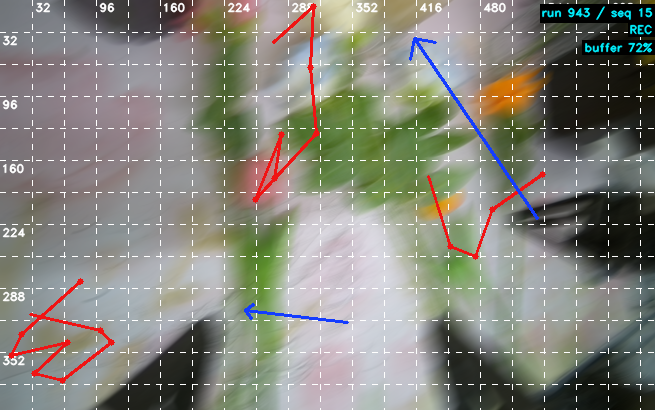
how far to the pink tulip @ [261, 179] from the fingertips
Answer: roughly 130 mm
